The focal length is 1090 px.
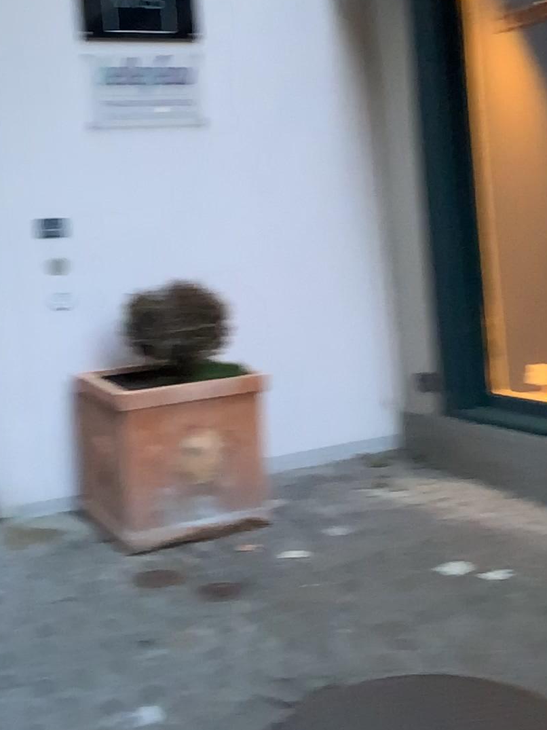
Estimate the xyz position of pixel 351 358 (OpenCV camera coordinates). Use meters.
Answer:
(0.34, -0.03, 4.76)

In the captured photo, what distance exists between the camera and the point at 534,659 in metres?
2.81

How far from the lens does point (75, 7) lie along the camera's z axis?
4.21m

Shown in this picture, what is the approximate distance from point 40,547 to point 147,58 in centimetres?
198

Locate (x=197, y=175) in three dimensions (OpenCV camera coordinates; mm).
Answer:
(-315, -787, 4479)

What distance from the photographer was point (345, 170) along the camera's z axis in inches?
184

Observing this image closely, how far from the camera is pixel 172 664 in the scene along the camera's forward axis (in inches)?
116

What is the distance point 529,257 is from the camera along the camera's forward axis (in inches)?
172

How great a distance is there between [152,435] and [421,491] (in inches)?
43.0

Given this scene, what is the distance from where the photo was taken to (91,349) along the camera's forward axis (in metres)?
4.38

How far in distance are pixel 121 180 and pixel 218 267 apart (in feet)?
1.78

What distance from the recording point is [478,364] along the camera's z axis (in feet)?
15.1

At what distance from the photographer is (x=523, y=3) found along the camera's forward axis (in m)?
4.59

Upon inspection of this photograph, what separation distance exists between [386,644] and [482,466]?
1.45m

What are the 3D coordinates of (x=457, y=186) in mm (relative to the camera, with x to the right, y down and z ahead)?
(774, -749, 4505)

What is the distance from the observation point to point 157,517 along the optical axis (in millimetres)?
3936
